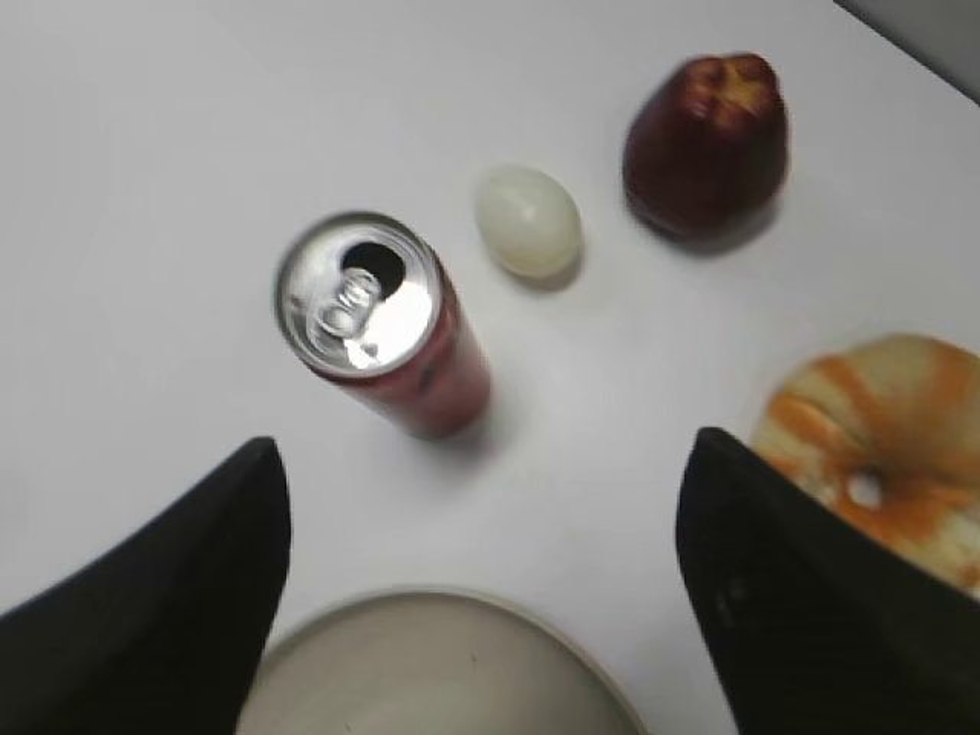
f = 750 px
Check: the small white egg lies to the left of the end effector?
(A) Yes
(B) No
B

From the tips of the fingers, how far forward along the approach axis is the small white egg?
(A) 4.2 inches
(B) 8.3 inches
B

